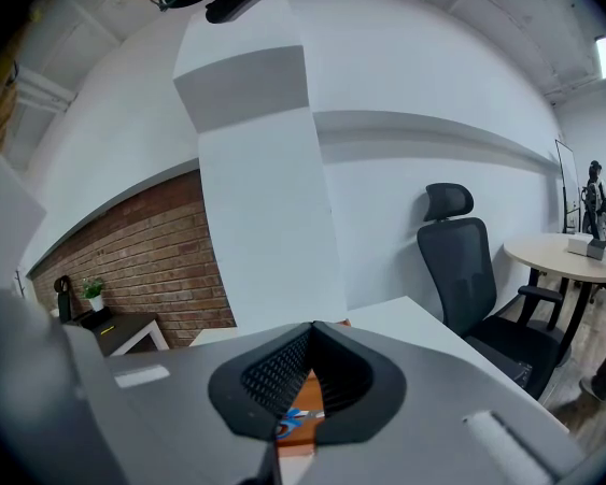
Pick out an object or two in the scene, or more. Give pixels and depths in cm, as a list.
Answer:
- container [307,393]: 25.6 cm

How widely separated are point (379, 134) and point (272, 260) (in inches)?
28.96

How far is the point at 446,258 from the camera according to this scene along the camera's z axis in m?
0.561

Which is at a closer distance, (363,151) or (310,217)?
(310,217)

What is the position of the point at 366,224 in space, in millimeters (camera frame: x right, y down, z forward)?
(284, -83, 694)

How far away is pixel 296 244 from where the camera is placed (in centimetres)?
51.9

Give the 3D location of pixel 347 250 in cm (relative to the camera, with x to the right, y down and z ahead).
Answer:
(19.7, 3.4, 70.9)

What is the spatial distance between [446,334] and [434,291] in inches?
23.51

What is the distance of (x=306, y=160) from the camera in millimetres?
485

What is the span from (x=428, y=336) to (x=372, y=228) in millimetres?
491

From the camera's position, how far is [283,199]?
50.2 cm

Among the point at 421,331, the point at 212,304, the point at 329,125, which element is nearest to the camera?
the point at 421,331

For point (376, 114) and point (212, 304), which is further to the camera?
point (212, 304)

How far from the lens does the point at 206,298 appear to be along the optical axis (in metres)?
0.750

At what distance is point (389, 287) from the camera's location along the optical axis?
2.406 ft

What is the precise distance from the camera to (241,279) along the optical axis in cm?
53.7

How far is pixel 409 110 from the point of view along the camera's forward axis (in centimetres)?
48.0

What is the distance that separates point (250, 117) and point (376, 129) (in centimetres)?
55.7
